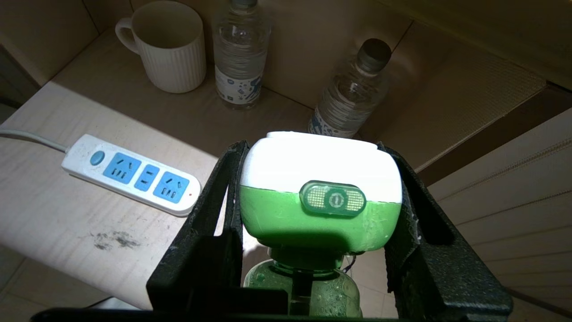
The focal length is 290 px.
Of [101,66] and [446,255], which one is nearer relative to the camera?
[446,255]

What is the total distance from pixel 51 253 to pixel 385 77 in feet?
1.44

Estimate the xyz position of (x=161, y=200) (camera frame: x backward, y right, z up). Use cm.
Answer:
(-35.0, -15.3, -4.5)

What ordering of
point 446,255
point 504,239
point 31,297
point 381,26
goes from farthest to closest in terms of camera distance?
point 31,297 → point 504,239 → point 381,26 → point 446,255

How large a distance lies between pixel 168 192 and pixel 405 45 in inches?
12.61

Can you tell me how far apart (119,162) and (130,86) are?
143mm

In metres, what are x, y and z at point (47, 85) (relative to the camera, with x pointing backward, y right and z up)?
(-0.413, -0.349, 0.113)

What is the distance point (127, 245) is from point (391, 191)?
1.188 ft

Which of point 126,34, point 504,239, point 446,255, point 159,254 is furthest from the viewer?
point 504,239

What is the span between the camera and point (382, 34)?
1.005 ft

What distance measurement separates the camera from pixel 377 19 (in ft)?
0.97

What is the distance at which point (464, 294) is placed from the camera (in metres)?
0.06

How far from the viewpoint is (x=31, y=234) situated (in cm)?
34.1

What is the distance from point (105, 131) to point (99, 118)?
0.02 meters

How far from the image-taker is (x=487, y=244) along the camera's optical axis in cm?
73.5

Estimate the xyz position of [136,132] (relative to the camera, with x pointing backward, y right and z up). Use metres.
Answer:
(-0.411, -0.217, 0.045)

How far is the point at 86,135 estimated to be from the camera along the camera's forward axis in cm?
37.0

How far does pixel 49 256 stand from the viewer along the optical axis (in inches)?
13.17

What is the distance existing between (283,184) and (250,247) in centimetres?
31.4

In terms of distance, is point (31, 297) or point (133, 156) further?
point (31, 297)

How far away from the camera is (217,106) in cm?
45.2

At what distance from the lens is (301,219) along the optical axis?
2.97 inches

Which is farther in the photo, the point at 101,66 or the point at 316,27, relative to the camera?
the point at 101,66
